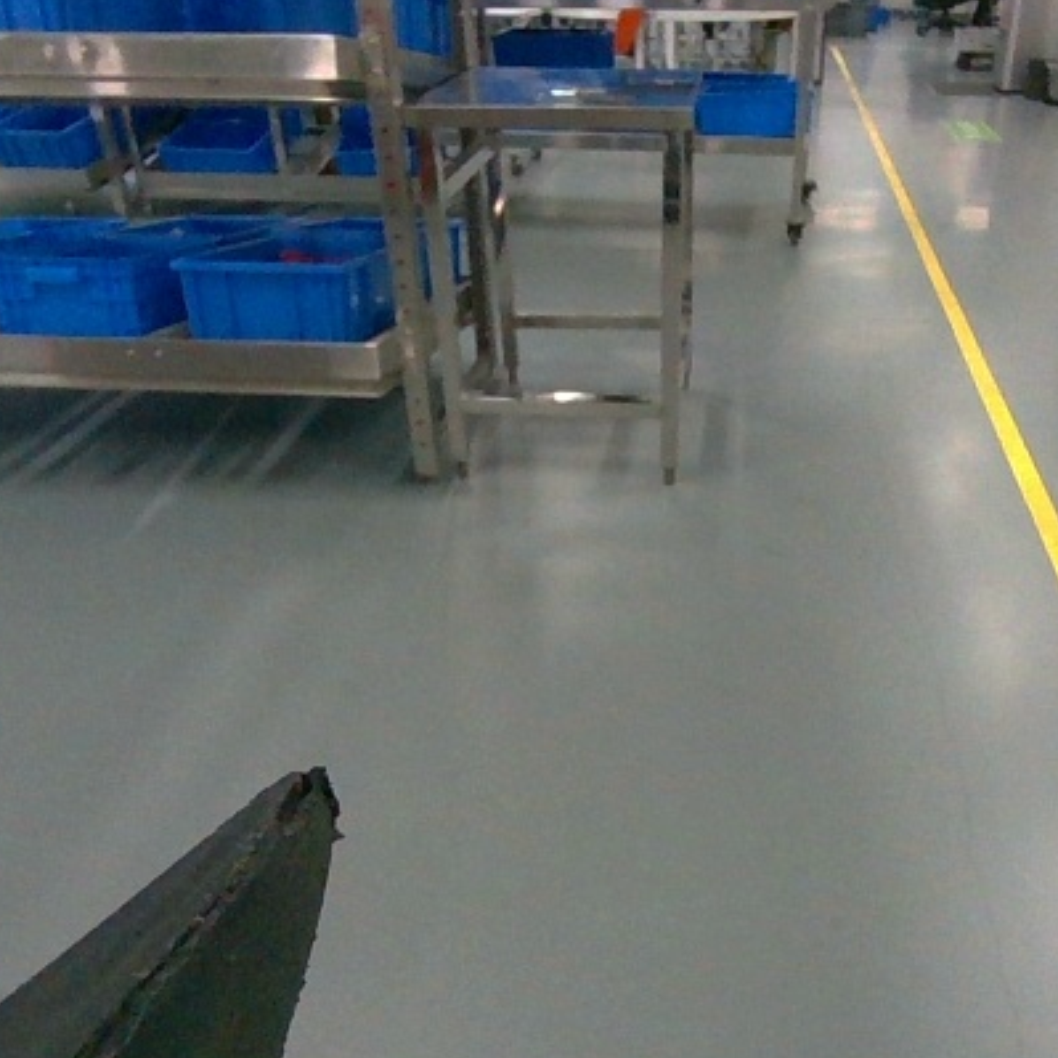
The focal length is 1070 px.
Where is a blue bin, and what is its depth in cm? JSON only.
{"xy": [311, 285], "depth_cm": 204.5}
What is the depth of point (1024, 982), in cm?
125.1
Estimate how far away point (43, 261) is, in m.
2.109
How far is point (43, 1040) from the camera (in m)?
0.066
